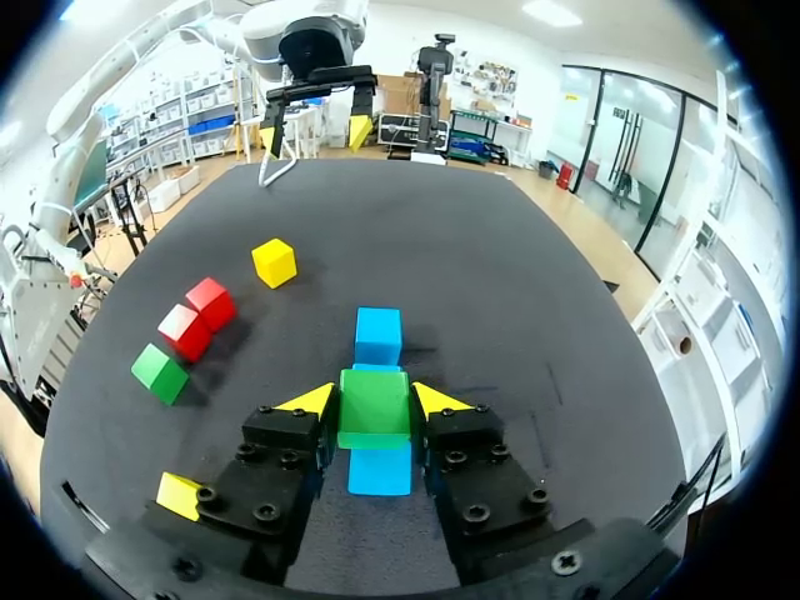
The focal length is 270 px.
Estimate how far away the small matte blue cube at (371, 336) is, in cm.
17.6
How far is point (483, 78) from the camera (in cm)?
298.1
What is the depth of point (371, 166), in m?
0.50
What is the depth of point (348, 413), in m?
0.10
